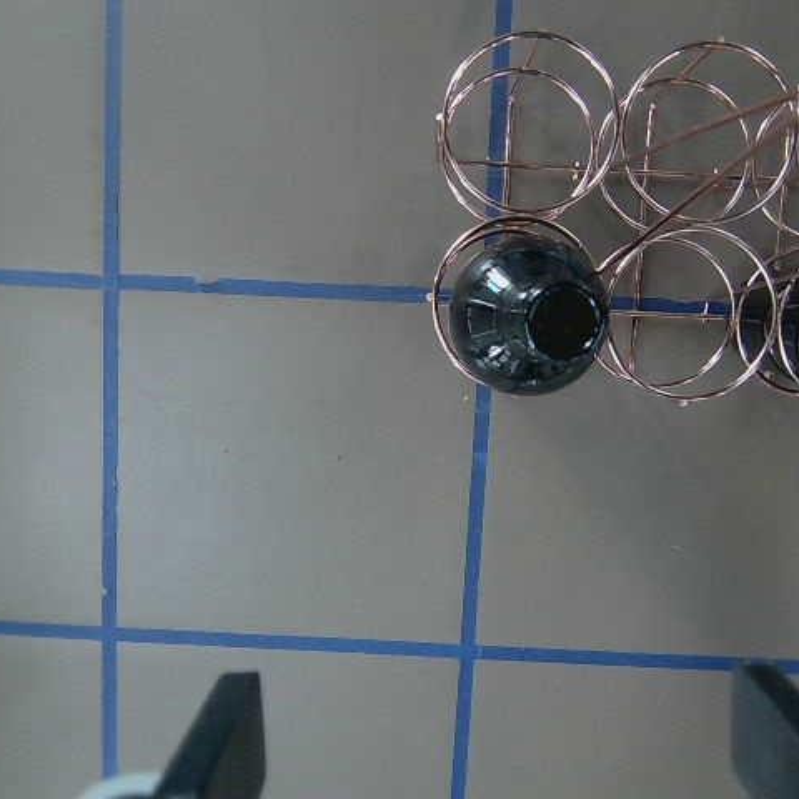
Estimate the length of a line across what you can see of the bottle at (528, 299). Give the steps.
Physical size ≈ 7.1 cm
Endpoints: (528, 233), (528, 393)
Size in the image = 393 − 233 = 160 px
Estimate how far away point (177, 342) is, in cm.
50.2
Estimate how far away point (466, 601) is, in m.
0.521
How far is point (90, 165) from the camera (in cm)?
48.9
